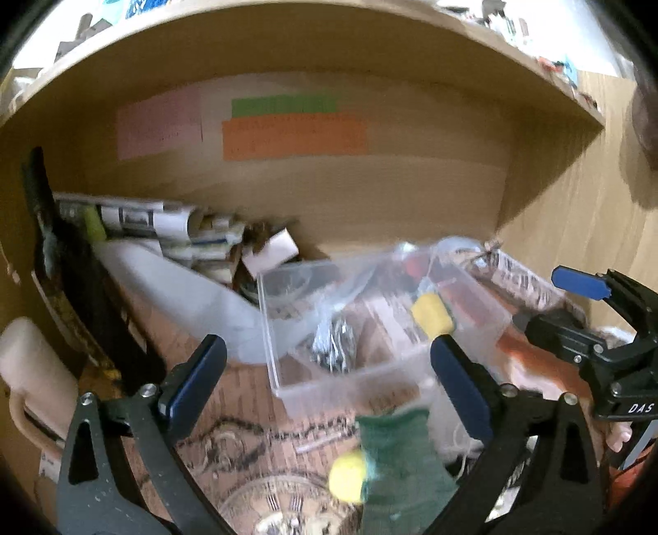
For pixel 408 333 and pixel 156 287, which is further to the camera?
pixel 408 333

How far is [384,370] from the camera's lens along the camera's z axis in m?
0.190

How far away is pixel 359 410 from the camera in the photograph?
0.716 ft

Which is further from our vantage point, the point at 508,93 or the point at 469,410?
the point at 508,93

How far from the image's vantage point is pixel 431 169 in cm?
38.0

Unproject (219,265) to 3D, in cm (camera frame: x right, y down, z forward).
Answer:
(-12.6, -0.1, 27.3)

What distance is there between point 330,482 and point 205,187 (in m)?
0.382

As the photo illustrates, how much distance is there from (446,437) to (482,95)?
49.5 cm

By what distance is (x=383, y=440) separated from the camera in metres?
0.144

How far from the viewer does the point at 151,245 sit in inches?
8.64

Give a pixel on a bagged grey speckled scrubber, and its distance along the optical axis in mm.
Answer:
(335,344), 255 mm

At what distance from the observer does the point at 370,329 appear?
0.319 m

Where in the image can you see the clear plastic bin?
[288,383]

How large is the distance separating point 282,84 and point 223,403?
0.394m

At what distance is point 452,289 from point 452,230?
0.182 meters

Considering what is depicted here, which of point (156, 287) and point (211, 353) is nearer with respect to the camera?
point (211, 353)

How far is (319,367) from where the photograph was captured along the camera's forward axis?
0.247 meters

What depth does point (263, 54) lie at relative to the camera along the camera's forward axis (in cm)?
18.3

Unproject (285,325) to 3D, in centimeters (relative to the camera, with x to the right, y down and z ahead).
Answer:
(-5.6, 7.6, 31.6)

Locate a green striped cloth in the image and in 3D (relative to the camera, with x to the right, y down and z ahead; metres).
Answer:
(401, 465), at (0.048, 0.132, 0.124)
